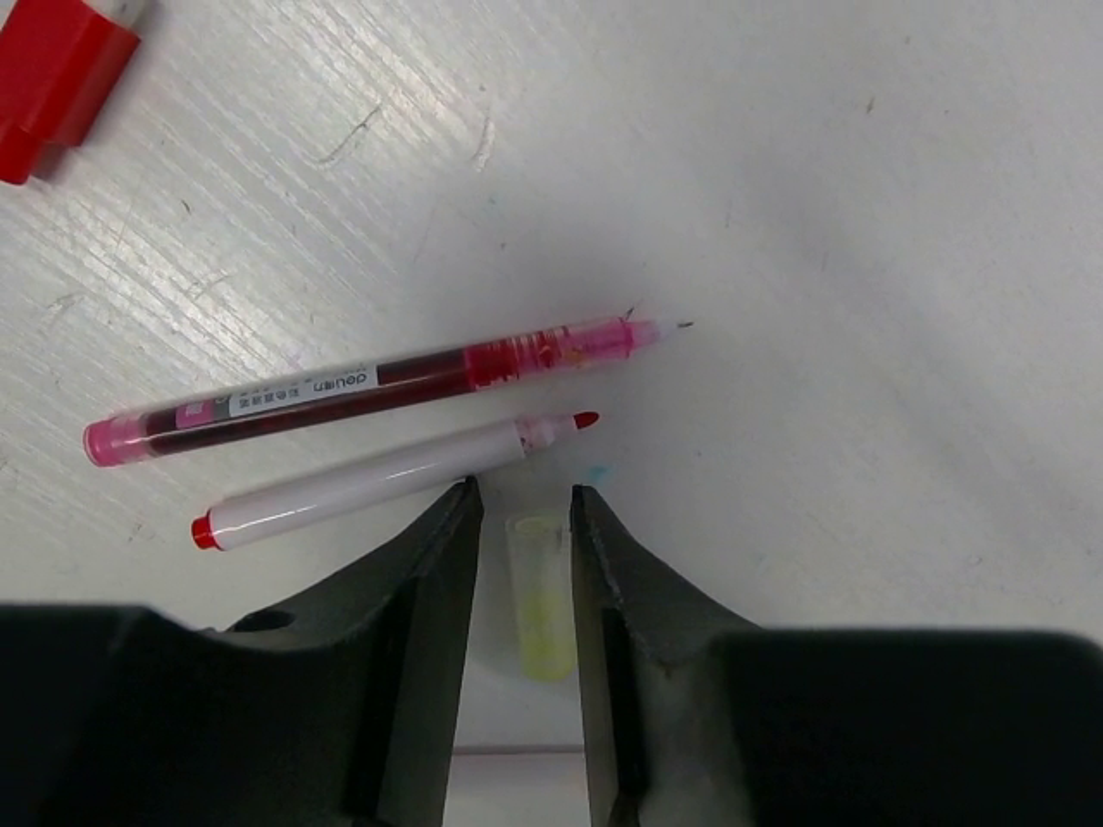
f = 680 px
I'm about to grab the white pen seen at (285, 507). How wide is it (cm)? 1.0 cm
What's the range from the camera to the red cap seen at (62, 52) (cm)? 11.1 cm
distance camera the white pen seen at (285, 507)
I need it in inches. 5.8 in
